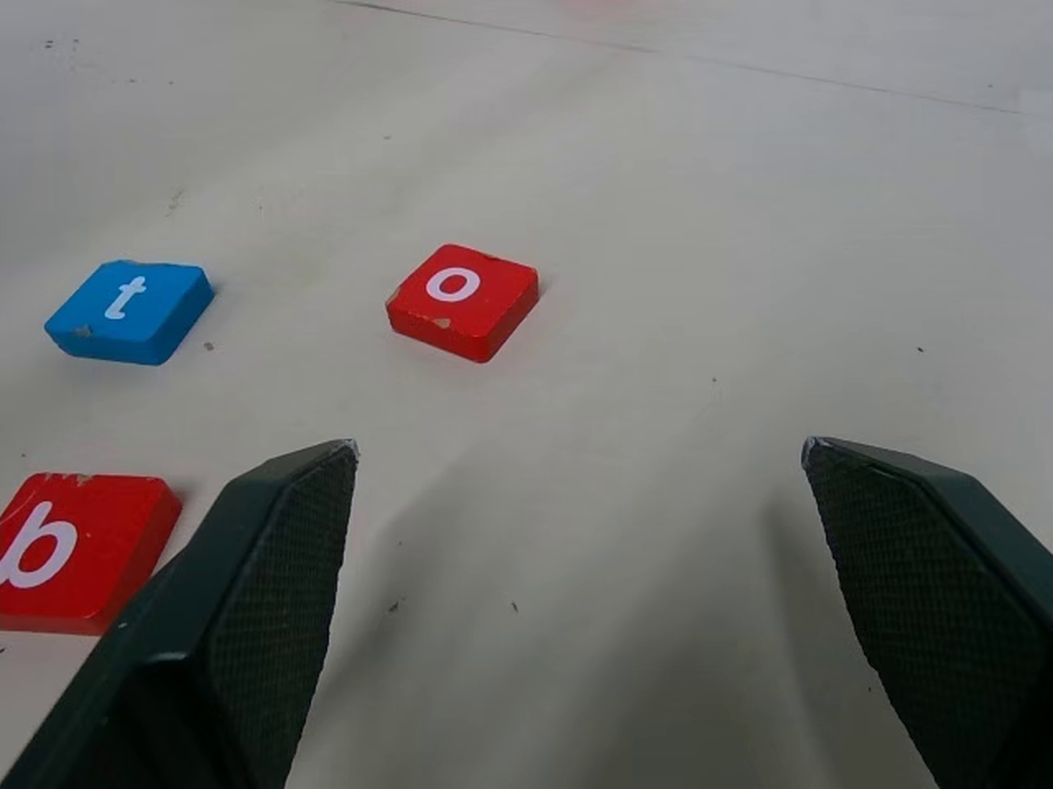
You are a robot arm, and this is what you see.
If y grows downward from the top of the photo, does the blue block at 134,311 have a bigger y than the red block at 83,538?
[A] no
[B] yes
[A] no
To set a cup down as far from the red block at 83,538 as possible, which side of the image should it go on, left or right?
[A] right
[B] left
[A] right
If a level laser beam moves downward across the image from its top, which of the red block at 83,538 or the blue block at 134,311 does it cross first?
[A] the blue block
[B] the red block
[A] the blue block
